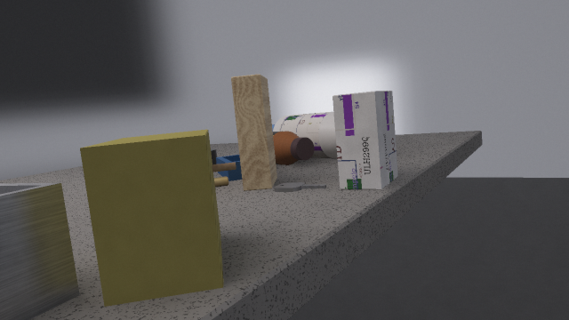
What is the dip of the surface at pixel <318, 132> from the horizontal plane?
76 deg.

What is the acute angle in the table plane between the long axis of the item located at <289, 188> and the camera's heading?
66 deg.

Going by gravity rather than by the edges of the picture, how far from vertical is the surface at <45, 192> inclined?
0 deg.

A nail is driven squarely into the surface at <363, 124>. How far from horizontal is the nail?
0 deg.

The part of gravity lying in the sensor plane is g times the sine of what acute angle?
83 deg.

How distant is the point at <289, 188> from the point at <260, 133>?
62 mm.

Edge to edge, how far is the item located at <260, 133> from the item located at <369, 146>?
73 mm.

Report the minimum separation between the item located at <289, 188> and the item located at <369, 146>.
16 mm.

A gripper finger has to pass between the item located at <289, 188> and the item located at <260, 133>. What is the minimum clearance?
7 mm.

